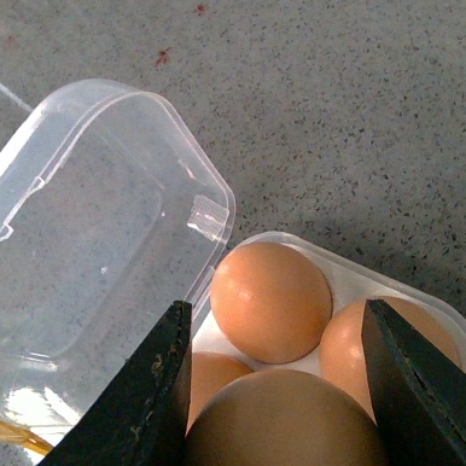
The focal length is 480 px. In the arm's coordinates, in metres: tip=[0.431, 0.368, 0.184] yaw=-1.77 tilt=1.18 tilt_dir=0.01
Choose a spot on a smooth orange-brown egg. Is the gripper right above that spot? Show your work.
Smooth orange-brown egg: at (286, 434)
Going straight down, the gripper lands at: (328, 374)
Gap right in the picture: about 0.007 m (as if seen from straight overhead; perspective puts the point's pixel left of the landing spot)
Gap up in the picture: about -0.025 m
Picture right, in the arm's axes = (cos(yaw), sin(yaw)) = (cos(-1.77), sin(-1.77)) = (-0.198, -0.980)
Picture up, in the arm's axes = (-sin(yaw), cos(yaw)) = (0.980, -0.198)
Move = gap right * picture right + gap up * picture up = 0.007 * (-0.198, -0.980) + (-0.025) * (0.980, -0.198) = (-0.026, -0.002) m
Goal = tip + move = (0.431, 0.368) + (-0.026, -0.002) = (0.405, 0.366) m
Length of the move = sqrt((-0.026)^2 + (-0.002)^2) = 0.026 m
Lined up (within 0.02 m)? 0.026 >= 0.02, so no
